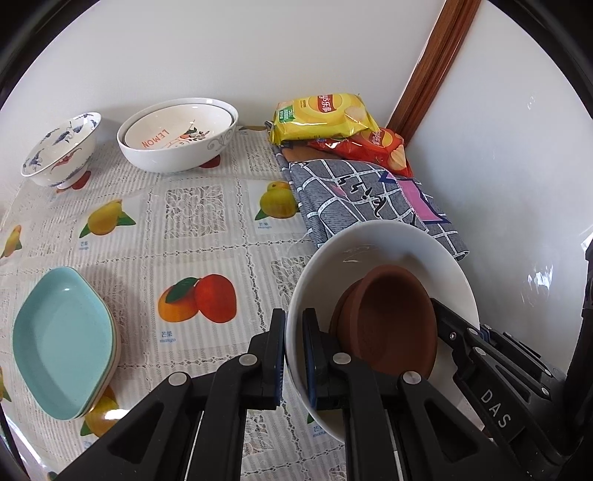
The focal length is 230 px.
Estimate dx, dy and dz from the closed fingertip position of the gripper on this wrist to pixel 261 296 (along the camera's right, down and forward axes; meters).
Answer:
(-0.032, 0.006, 0.101)

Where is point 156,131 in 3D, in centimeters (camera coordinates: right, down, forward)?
(-24.0, -22.2, 30.3)

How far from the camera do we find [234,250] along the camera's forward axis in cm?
25.2

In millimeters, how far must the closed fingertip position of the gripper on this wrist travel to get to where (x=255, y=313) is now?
100

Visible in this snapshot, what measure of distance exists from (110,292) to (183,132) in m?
0.298

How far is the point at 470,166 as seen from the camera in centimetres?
36.1

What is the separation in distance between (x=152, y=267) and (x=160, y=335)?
0.248 ft

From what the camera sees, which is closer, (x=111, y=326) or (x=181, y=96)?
(x=111, y=326)

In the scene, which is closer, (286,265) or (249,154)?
(286,265)

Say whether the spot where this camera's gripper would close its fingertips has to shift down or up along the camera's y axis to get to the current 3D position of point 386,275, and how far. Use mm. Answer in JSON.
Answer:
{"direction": "up", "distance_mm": 26}

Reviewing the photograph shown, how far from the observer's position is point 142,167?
0.247 m

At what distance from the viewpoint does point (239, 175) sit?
319 mm

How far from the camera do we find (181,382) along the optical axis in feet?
0.202

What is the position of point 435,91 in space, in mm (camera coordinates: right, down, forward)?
(350, -409, 365)

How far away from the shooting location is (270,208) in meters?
0.297

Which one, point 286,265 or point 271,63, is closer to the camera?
point 286,265

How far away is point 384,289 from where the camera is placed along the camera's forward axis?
12.1 cm

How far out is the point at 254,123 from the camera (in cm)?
42.3

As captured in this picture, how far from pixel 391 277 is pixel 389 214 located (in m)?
0.228

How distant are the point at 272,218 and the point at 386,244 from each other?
18.8 cm

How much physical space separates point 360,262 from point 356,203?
0.623ft

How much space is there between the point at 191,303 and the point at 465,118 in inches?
24.34

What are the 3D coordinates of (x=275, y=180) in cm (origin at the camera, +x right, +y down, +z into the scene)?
(-2.5, -11.6, 32.8)

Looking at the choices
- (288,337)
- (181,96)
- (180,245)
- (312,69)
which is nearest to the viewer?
(288,337)

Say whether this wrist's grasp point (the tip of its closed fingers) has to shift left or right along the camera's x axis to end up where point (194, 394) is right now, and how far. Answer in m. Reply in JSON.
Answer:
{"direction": "left", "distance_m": 0.033}

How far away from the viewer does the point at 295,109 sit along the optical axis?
0.335 metres

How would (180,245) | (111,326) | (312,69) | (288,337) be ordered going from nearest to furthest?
1. (288,337)
2. (111,326)
3. (180,245)
4. (312,69)
